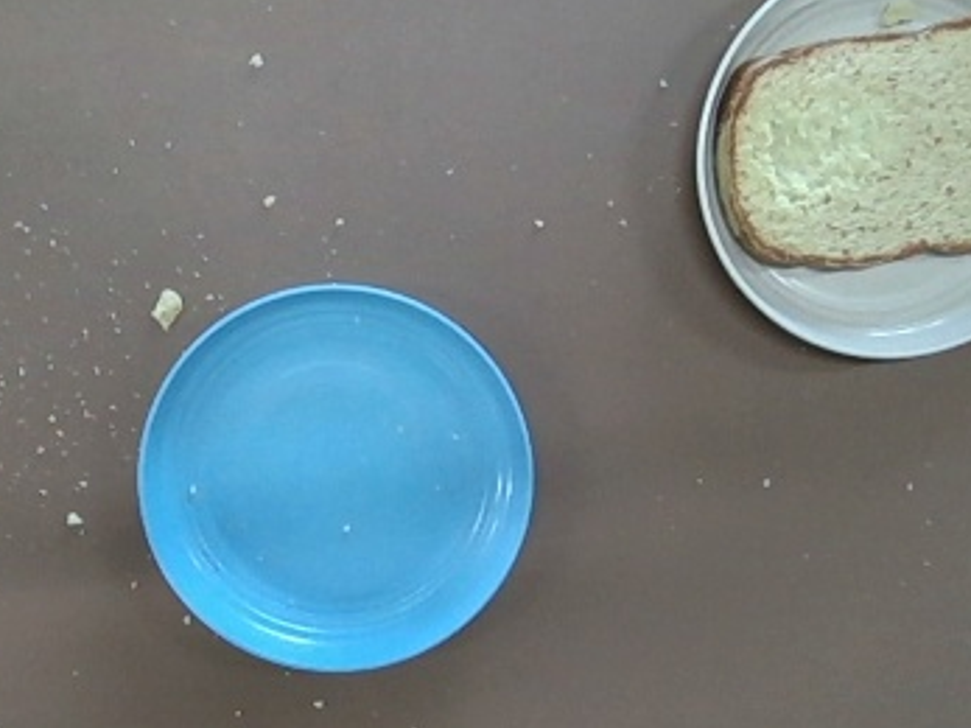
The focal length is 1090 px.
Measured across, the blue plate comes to 197 mm.
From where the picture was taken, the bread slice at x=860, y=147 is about 521 mm away.
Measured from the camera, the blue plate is 559 mm away.
